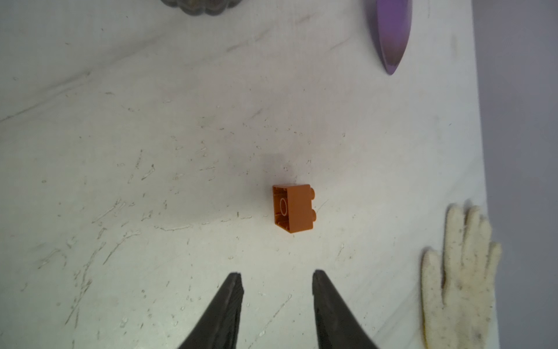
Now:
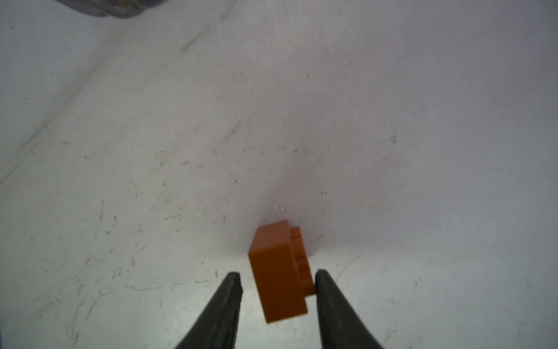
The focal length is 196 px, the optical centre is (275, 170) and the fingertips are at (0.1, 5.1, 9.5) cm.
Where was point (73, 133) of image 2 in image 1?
[119, 87]
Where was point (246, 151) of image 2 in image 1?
[265, 127]
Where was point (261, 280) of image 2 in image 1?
[289, 209]
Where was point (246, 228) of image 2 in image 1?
[262, 180]
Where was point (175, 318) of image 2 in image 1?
[200, 253]
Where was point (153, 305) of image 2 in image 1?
[181, 243]
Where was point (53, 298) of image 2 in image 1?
[62, 244]
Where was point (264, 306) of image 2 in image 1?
[289, 224]
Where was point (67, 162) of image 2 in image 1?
[107, 110]
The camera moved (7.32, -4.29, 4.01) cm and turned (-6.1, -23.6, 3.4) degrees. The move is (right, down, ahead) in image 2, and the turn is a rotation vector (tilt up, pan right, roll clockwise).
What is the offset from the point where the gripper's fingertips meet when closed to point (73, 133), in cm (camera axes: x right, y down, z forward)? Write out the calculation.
Same point in image 1: (119, 87)
Lens distortion: small
Without the rotation = (119, 87) rotated by (6.1, 23.6, -3.4) degrees = (215, 87)
Parallax in x = 215 - 73 = 142 px
Pixels from centre = 215 - 275 = -60 px
Depth = (focal length * move right - pixels from centre * move ahead) / parallax = (196 * 7.32 - (-60) * 4.01) / 142 = (1434.72 - (-240.6)) / 142 = 1675.32 / 142 = 11.8 cm
Right of the camera = (x - centre x) * depth / focal length = (73 - 275) * 11.8 / 196 = -12.2 cm
Down from the camera = (y - centre y) * depth / focal length = (133 - 170) * 11.8 / 196 = -2.2 cm
From the fingertips = (right, down, depth) - fingertips = (-12.2, -2.2, 11.8) - (0.1, 5.1, 9.5) = (-12.3, -7.3, 2.3) cm
Would the fingertips close on that exact spot? no
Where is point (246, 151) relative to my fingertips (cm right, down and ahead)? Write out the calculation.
Same point in image 1: (265, 127)
Lens distortion: small
Without the rotation = (265, 127) rotated by (6.1, 23.6, -3.4) degrees = (346, 99)
Parallax in x = 346 - 246 = 100 px
Pixels from centre = 346 - 275 = 71 px
Depth = (focal length * move right - pixels from centre * move ahead) / parallax = (196 * 7.32 - 71 * 4.01) / 100 = (1434.72 - 284.71) / 100 = 1150.01 / 100 = 11.5 cm
Right of the camera = (x - centre x) * depth / focal length = (246 - 275) * 11.5 / 196 = -1.7 cm
Down from the camera = (y - centre y) * depth / focal length = (151 - 170) * 11.5 / 196 = -1.1 cm
From the fingertips = (right, down, depth) - fingertips = (-1.7, -1.1, 11.5) - (0.1, 5.1, 9.5) = (-1.8, -6.2, 2.0) cm
Would the fingertips close on that exact spot? no
